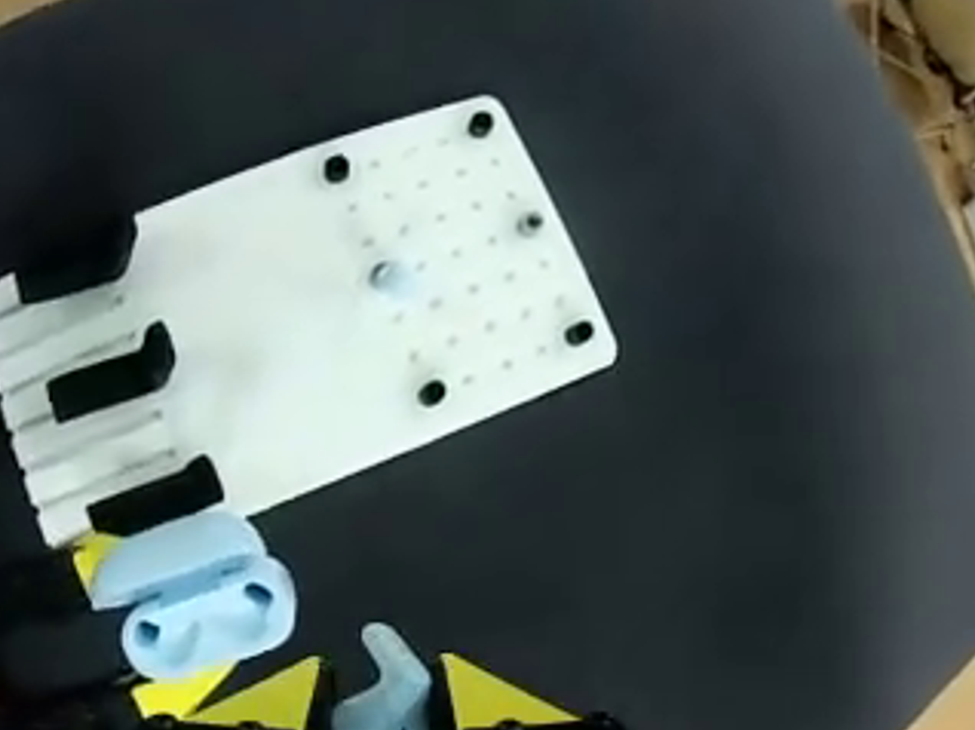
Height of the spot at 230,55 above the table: 0 mm.
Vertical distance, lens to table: 304 mm.
